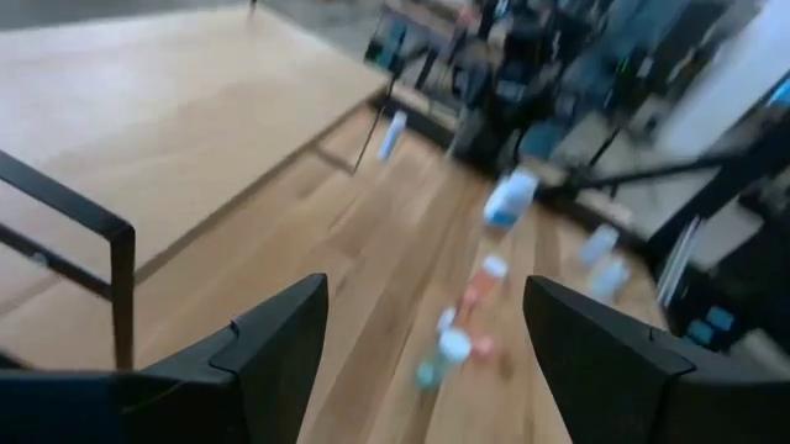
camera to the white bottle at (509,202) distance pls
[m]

0.594 meters

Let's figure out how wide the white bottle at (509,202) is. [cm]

5.3 centimeters

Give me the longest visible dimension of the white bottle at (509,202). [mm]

93 millimeters

